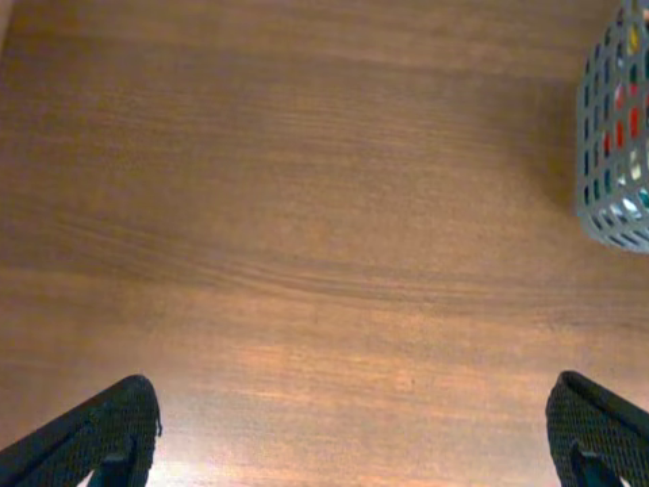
The range from the camera to the surface at <404, 264> is 45 centimeters.
The 3D distance between the surface at <304, 100> and the surface at <596, 196> comes to 32 centimeters.
The surface at <325, 318> lies at roughly 45 centimeters from the camera.
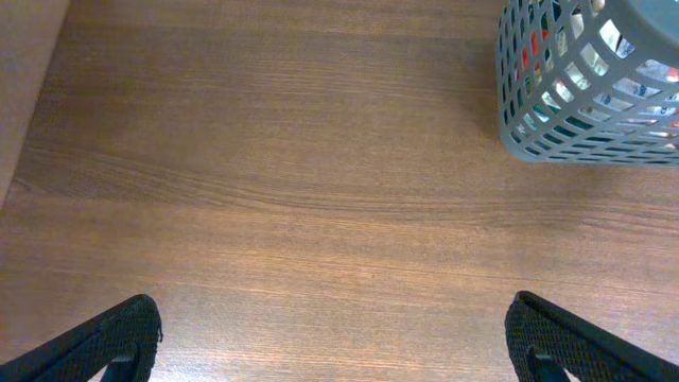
The range from the camera to the surface at <418, 109> is 47 centimeters.
The 3D distance between the surface at <179, 210> and the surface at <418, 109> comes to 35 centimeters.
The surface at <468, 309> lies at roughly 40 centimeters from the camera.
